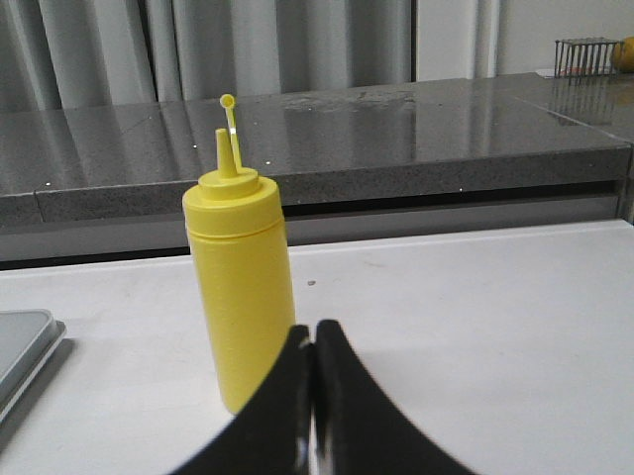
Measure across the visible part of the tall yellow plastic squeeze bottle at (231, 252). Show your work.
Physical span ≈ 5.9 cm
Opposite edges: (194, 260), (286, 243)
Apparent span = √((286 - 194)² + (260 - 243)²) = 94 px
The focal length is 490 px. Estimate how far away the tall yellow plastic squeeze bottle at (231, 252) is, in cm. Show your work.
Distance from the camera = focal length · physical span / apparent span = 490 · 5.9 / 94 = 30.8 cm
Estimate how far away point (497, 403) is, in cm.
34.4
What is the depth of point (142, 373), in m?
0.406
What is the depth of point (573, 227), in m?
0.584
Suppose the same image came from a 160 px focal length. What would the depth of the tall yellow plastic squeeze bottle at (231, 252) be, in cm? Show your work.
Distance from the camera = focal length · physical span / apparent span = 160 · 5.9 / 94 = 10.0 cm
